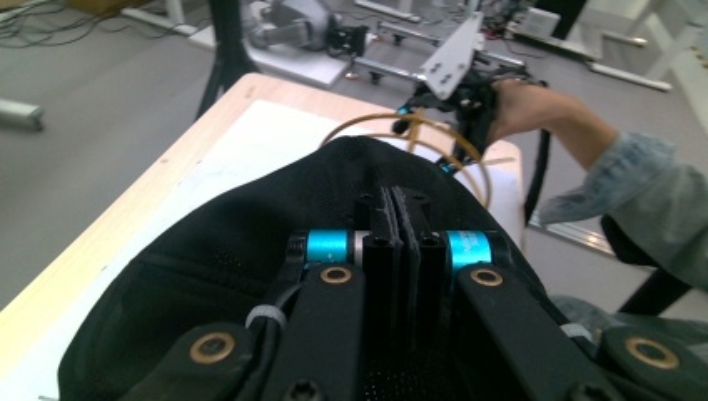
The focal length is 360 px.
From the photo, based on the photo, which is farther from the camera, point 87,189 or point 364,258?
point 87,189

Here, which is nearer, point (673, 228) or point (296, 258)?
point (296, 258)

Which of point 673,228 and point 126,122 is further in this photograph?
point 126,122

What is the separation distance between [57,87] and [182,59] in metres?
0.561

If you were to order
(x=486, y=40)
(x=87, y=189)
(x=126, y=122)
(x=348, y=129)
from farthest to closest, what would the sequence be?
(x=486, y=40) → (x=126, y=122) → (x=87, y=189) → (x=348, y=129)

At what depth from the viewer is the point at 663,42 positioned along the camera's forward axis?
280.0 centimetres

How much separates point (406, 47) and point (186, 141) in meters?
1.992

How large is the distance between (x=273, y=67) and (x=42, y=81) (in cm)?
102.8

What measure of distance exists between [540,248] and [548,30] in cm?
186.4

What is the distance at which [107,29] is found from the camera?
6.505 feet

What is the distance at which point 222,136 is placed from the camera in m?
0.610

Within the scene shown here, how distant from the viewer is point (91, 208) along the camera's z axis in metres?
1.218

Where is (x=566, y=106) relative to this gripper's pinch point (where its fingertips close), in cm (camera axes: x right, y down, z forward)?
(24.4, -12.0, 31.7)

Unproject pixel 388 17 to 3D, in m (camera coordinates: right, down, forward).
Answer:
(0.243, -1.313, 2.591)

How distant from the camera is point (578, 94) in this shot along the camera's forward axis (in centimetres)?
221.4

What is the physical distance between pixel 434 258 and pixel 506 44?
2.911m

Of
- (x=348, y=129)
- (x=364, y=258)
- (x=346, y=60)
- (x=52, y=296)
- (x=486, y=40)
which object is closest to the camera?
(x=364, y=258)

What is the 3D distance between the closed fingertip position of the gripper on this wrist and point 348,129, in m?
0.582

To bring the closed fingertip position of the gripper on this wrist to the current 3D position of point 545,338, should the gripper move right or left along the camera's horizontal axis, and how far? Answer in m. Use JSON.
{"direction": "right", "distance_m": 0.020}

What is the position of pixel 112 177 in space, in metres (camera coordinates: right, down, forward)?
(-0.880, -0.082, 1.310)

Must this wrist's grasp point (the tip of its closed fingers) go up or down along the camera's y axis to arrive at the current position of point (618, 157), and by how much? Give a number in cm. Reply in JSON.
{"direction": "up", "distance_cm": 6.0}

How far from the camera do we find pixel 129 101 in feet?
5.258

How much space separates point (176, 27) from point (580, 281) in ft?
7.733

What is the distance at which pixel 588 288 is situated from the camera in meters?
1.324

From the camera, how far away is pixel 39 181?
126.3 centimetres

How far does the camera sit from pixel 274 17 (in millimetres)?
1976

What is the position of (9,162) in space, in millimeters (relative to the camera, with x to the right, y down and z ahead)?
(-1243, -135, 1297)
